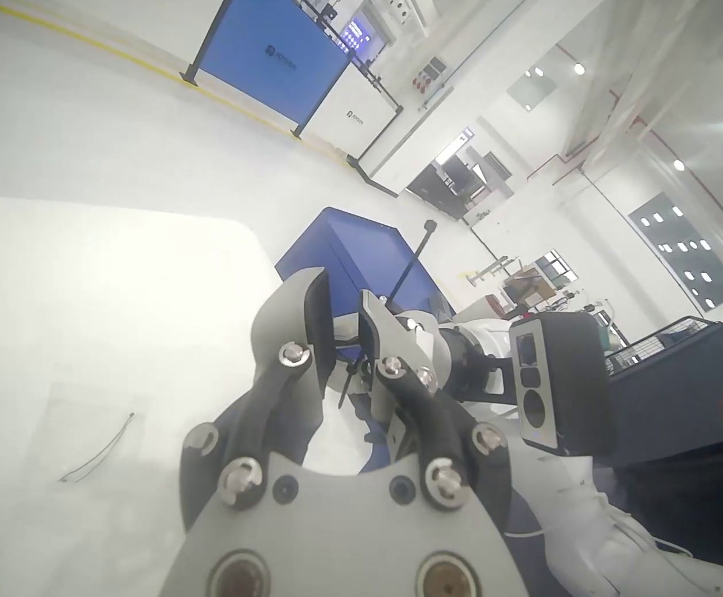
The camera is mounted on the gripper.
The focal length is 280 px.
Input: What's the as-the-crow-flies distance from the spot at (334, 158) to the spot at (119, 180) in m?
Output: 3.31
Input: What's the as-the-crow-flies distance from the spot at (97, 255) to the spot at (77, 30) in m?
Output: 2.72
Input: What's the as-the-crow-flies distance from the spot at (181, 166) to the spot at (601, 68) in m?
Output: 7.85
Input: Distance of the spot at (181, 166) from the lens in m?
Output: 1.64
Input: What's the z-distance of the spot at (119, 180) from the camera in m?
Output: 1.27
